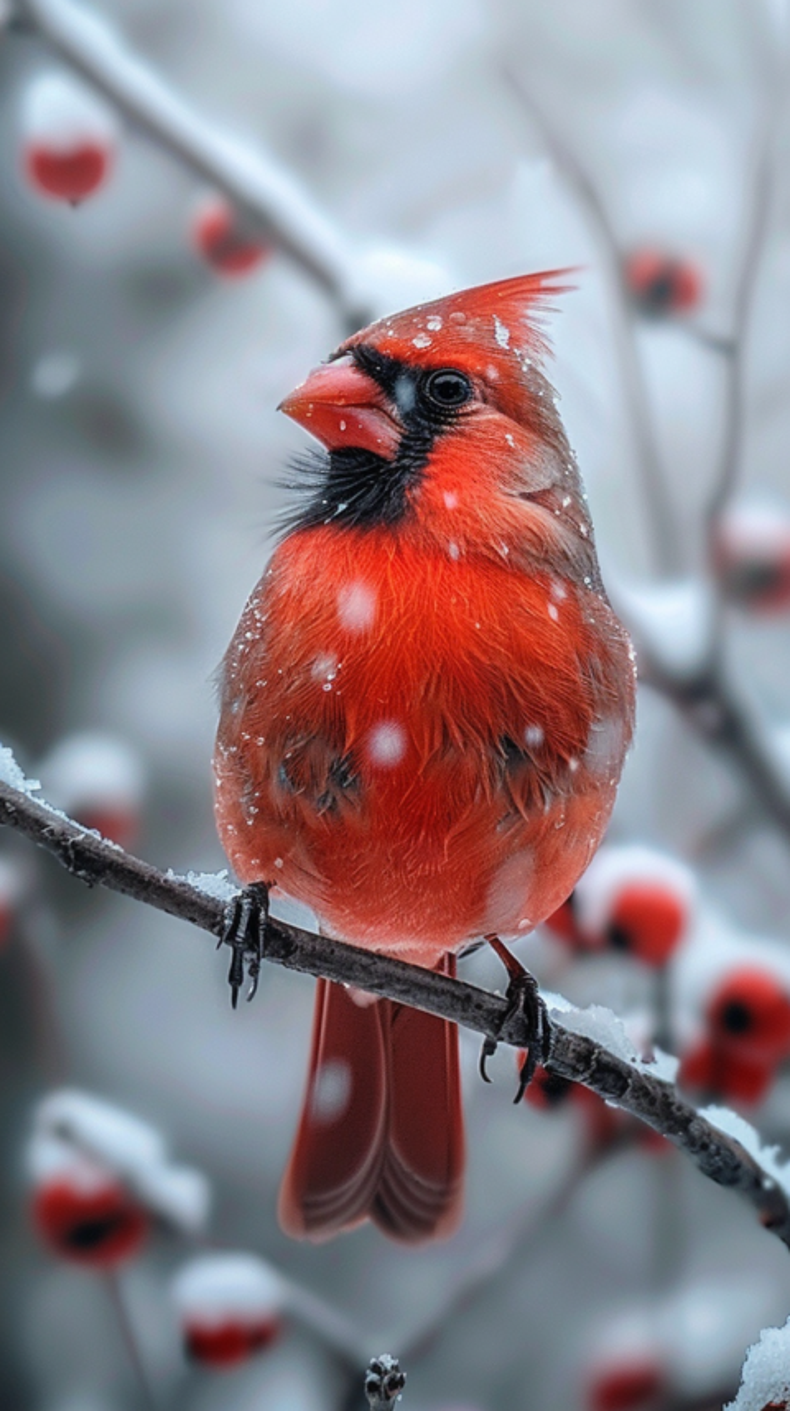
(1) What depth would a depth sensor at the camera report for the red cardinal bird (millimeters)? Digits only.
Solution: 420
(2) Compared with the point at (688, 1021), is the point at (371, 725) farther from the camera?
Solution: No.
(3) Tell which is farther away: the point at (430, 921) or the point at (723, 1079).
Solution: point at (723, 1079)
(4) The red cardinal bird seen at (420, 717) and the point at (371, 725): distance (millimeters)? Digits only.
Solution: 10
